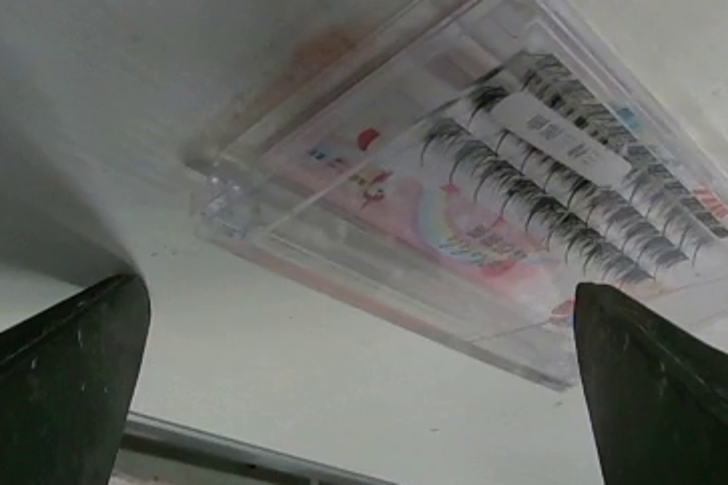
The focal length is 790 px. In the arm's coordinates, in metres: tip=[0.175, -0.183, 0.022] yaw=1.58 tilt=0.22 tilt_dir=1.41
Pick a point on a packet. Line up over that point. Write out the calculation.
Packet: at (502, 183)
Where the gripper would land: (343, 252)
Error right in the picture ~ 0.030 m
Error up in the picture ~ 0.016 m
Picture right, in the arm's axes = (cos(yaw), sin(yaw)) = (cos(1.58), sin(1.58)) = (-0.009, 1.000)
Picture up, in the arm's axes = (-sin(yaw), cos(yaw)) = (-1.000, -0.009)
Move = error right * picture right + error up * picture up = 0.030 * (-0.009, 1.000) + 0.016 * (-1.000, -0.009) = (-0.016, 0.030) m
Target = tip + move = (0.175, -0.183) + (-0.016, 0.030) = (0.159, -0.153) m
Length of the move = sqrt((-0.016)**2 + 0.030**2) = 0.034 m
Lined up before moving (within 0.02 m)? 0.034 >= 0.02, so no
